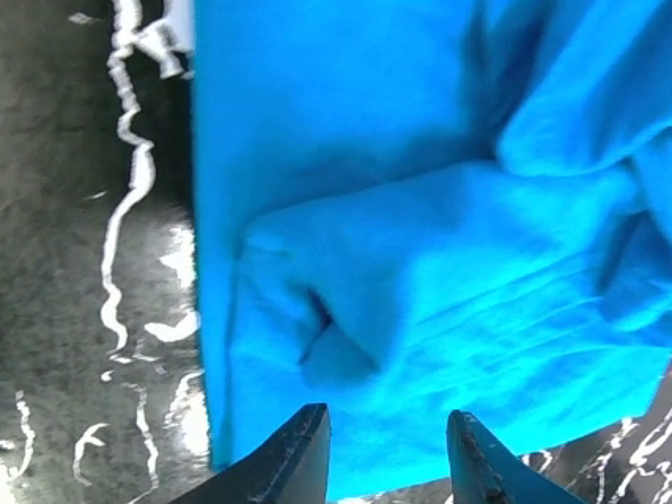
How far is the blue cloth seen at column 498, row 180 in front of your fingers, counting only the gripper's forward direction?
0.059 m
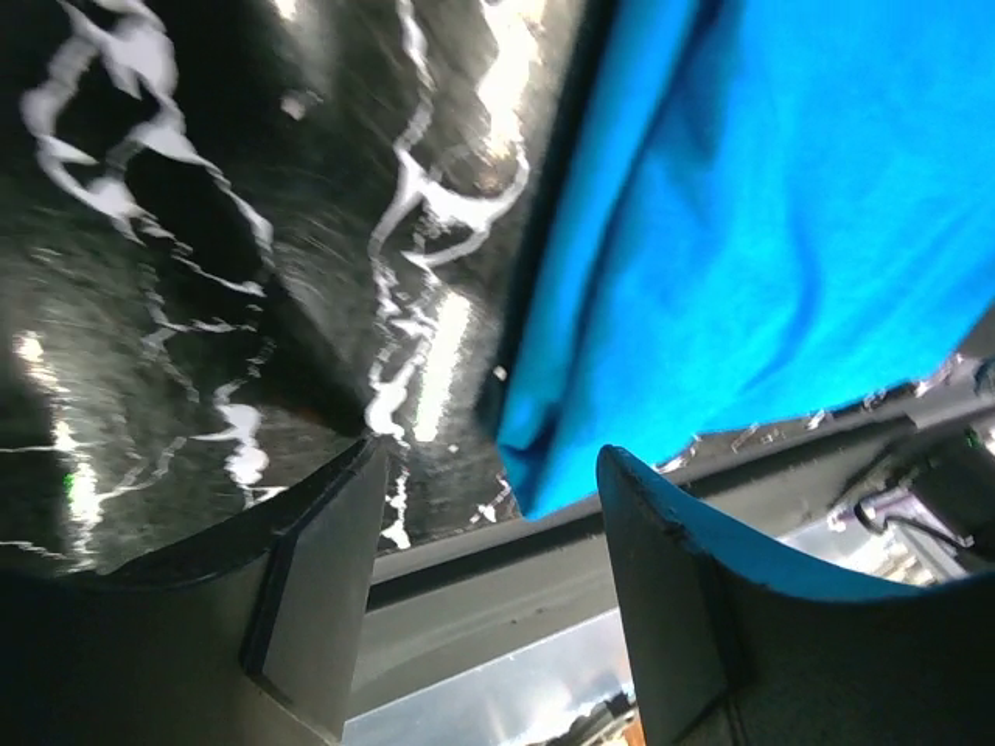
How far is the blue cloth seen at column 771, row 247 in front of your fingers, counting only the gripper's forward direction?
0.034 m
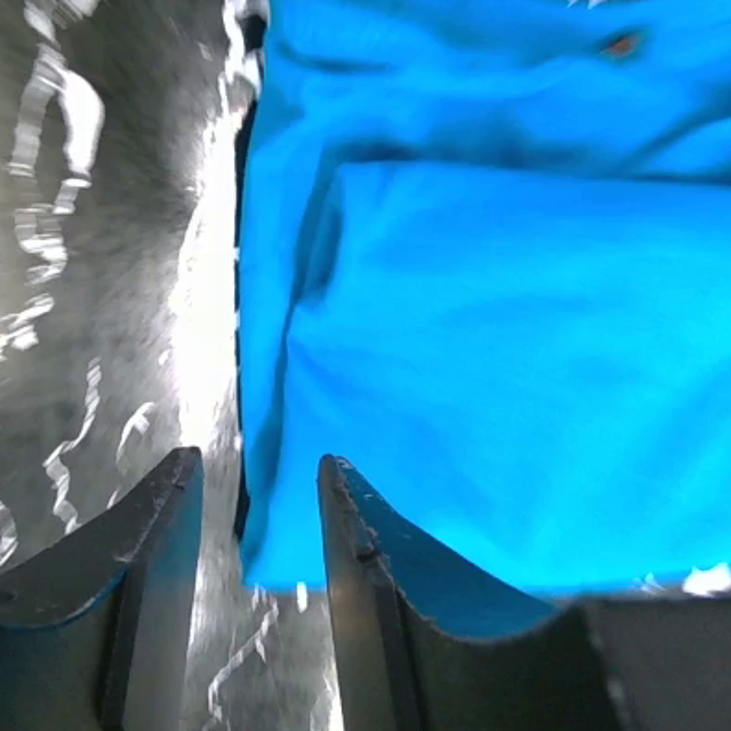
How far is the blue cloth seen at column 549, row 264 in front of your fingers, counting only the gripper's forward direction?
0.078 m
